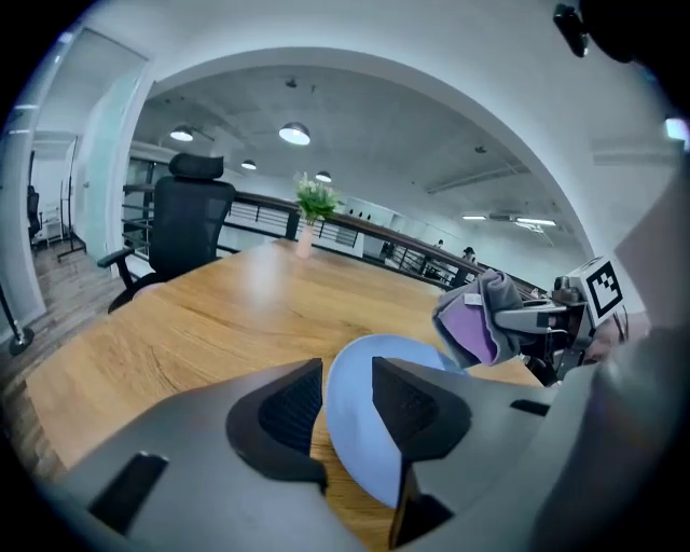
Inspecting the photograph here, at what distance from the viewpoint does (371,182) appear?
4.82 meters

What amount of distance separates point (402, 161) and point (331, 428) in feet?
16.34

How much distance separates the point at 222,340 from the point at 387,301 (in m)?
0.44

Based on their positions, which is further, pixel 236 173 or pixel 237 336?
pixel 236 173

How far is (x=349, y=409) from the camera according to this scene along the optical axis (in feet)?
0.50

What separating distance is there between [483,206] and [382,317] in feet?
19.84

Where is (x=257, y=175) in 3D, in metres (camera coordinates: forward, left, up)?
(4.717, 3.028, 3.593)

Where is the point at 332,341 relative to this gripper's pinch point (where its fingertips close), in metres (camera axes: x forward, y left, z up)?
(0.154, 0.027, -0.054)

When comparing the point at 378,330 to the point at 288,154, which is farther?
the point at 288,154

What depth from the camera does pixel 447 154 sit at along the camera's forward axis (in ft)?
8.67

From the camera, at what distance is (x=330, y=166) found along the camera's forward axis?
4.47 m

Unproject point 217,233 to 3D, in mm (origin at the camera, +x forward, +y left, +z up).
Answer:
(809, 756, 267)

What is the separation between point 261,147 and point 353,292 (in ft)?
19.49

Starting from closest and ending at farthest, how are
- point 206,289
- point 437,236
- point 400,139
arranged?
point 206,289, point 400,139, point 437,236

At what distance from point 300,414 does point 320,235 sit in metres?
6.27

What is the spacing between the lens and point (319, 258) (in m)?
0.72

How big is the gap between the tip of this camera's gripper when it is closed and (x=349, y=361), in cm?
11.4

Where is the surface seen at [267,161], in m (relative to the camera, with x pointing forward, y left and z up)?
(4.310, 2.462, 3.789)

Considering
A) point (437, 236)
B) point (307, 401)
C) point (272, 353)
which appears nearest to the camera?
point (307, 401)

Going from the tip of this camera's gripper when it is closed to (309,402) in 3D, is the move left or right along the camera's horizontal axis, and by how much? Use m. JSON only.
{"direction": "left", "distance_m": 0.027}

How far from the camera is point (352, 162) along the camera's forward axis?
14.142ft

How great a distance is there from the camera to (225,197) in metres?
0.77

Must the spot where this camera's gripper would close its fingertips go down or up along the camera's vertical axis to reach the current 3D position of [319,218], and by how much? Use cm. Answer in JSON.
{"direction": "up", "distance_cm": 27.8}

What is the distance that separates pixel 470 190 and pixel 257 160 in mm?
6538

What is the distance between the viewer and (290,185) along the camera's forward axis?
4.94 metres

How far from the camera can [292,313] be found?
301 mm

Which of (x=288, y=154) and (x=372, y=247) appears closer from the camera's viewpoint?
(x=288, y=154)
